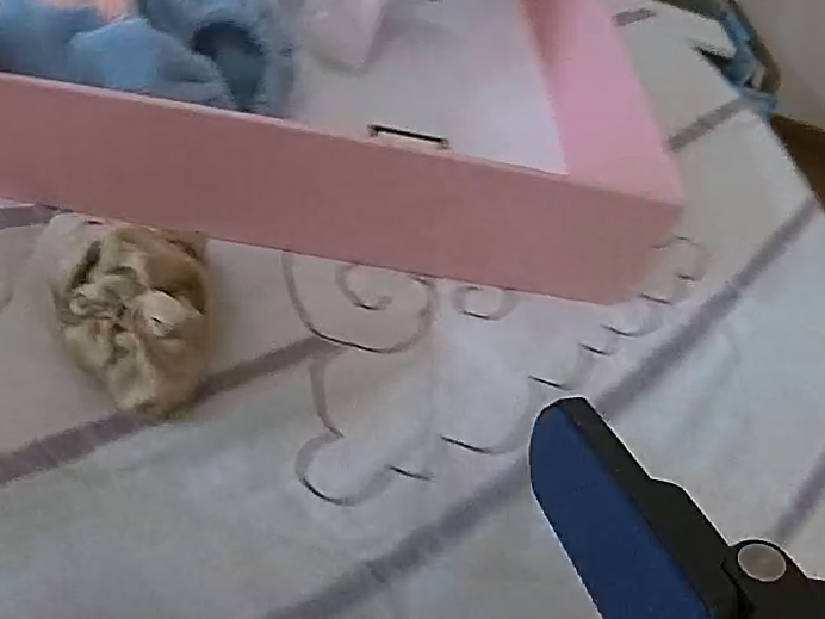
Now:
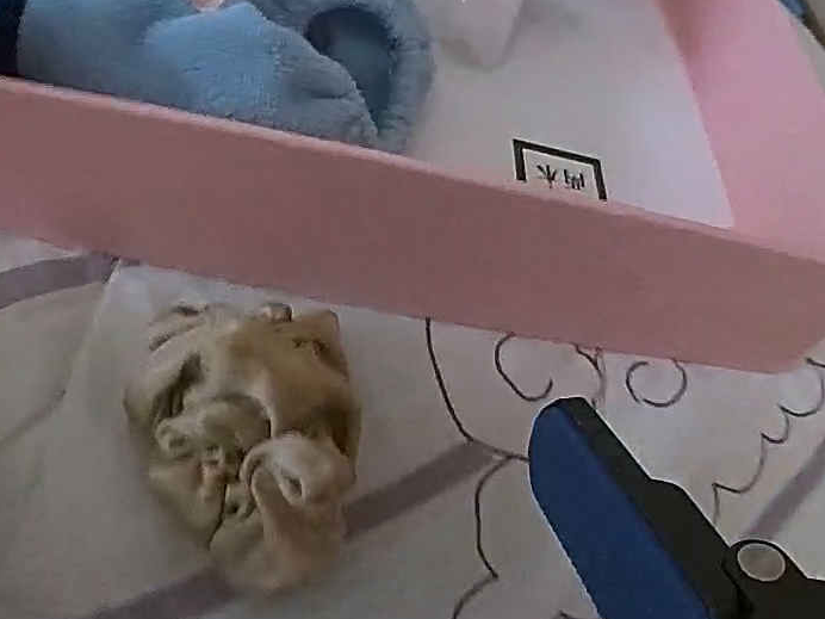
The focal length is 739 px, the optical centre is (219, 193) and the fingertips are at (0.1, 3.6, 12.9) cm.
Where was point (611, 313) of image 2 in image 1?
[442, 245]
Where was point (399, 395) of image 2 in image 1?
[260, 299]
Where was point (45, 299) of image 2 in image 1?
[3, 233]
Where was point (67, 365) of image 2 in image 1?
[14, 276]
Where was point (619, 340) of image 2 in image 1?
[451, 269]
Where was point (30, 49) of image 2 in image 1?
out of view
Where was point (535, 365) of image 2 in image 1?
[376, 286]
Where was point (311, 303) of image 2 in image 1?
[191, 228]
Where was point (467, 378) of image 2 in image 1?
[318, 293]
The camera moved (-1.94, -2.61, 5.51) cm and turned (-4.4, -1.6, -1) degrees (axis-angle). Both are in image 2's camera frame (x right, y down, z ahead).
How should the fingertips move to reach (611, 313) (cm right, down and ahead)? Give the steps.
Match in image 1: (442, 245)
Lens distortion: too large to triangulate
Estimated depth ≈ 13.5 cm
Right of the camera ≈ 8.0 cm
Down from the camera ≈ 2.5 cm
From the fingertips = (right, down, depth) − fingertips = (8.0, 2.5, 13.5) − (0.1, 3.6, 12.9) = (7.9, -1.1, 0.6) cm
Between the fingers? no
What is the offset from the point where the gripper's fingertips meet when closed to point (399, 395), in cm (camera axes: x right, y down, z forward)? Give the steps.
Match in image 1: (260, 299)
Lens distortion: small
With the camera's turn undone = (260, 299) rotated by (4.4, 1.6, 1) degrees = (279, 243)
Parallax in y = 243 − 395 = -152 px
Pixels from centre = 243 − 193 = 50 px
Depth = (focal length × move down − pixels from centre × move ahead) ÷ parallax = (739 × (-2.61) − 50 × 5.51) ÷ (-152) = (-1928.79 − 275.5) ÷ (-152) = -2204.29 ÷ (-152) = 14.5 cm
Right of the camera ≈ 3.7 cm
Down from the camera ≈ 4.2 cm
From the fingertips = (right, down, depth) − fingertips = (3.7, 4.2, 14.5) − (0.1, 3.6, 12.9) = (3.6, 0.6, 1.6) cm
Between the fingers? maybe
